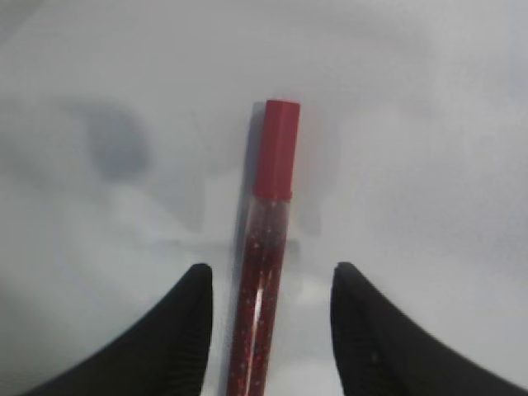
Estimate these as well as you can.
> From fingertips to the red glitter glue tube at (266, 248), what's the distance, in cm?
Approximately 2.1 cm
